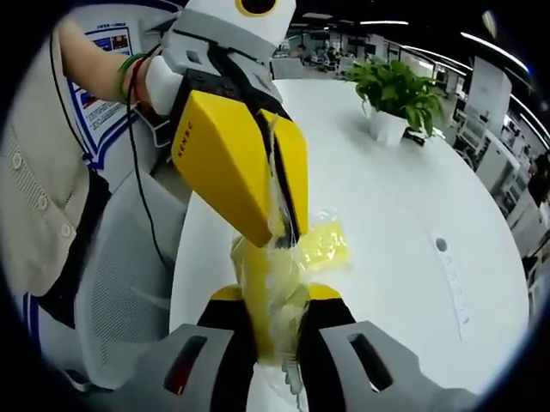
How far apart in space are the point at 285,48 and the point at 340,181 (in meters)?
6.10

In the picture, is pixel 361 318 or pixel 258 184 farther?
pixel 361 318

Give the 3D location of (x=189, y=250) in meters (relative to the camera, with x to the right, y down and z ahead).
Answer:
(-0.181, 0.098, 0.342)

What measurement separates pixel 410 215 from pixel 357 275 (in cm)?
22.1

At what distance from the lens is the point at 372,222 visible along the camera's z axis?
0.36 m

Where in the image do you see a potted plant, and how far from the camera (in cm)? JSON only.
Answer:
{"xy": [394, 86], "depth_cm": 38.5}

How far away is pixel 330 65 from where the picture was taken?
4204mm

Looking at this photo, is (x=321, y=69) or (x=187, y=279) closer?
(x=187, y=279)

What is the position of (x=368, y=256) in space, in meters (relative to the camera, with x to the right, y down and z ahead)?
(0.179, 0.102, 0.309)

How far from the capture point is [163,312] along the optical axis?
257 millimetres

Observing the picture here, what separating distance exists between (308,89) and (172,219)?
4.010 feet

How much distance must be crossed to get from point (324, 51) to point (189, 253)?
6.26 meters

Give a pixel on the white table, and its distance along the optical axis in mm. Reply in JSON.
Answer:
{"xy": [387, 197], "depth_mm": 402}

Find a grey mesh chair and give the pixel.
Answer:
[120, 283]

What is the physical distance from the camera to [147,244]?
285 millimetres

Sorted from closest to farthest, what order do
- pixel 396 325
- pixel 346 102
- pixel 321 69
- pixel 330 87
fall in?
1. pixel 396 325
2. pixel 346 102
3. pixel 330 87
4. pixel 321 69

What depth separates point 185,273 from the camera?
0.31 m

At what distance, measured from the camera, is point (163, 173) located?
5.925 ft

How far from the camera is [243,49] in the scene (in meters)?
0.09

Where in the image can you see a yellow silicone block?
(262,280)

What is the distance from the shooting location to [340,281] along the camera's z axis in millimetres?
284
